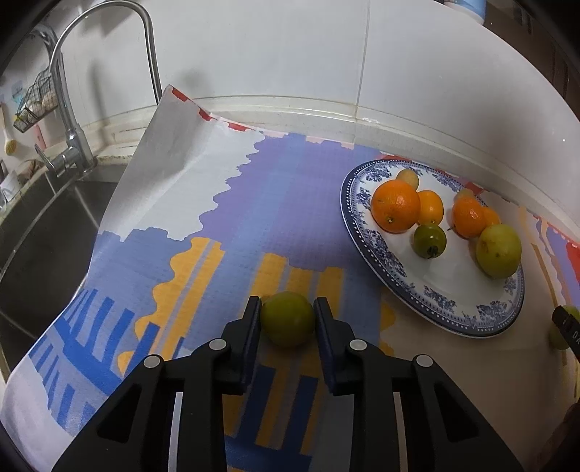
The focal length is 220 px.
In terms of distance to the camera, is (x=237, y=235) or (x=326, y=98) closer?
(x=237, y=235)

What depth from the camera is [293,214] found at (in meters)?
0.185

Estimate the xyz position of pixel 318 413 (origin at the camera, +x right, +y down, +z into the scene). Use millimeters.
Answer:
(16, 86, 92)

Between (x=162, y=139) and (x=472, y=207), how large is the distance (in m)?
0.328

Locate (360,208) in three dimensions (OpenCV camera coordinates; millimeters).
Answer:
(60, -31, 175)

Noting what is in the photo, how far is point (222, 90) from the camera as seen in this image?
25.0 centimetres

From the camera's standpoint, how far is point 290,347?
0.110 m

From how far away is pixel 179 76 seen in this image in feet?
0.769

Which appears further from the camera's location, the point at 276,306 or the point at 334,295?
the point at 334,295

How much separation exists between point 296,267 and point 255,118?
224 millimetres

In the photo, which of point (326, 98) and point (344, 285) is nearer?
point (344, 285)

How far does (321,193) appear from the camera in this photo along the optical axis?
0.203 metres

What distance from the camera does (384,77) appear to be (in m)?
0.191

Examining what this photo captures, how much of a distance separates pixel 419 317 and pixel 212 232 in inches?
6.53

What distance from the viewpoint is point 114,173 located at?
0.919ft

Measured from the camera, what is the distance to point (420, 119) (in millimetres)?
216

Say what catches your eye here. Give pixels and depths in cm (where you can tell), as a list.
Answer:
- patterned cloth [232, 203]: 19.3 cm
- small wire basket [36, 99]
- steel sink [39, 225]
- white tiled wall [290, 54]: 19.8 cm
- tall curved tap [69, 108]

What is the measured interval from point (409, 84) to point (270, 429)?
344 mm
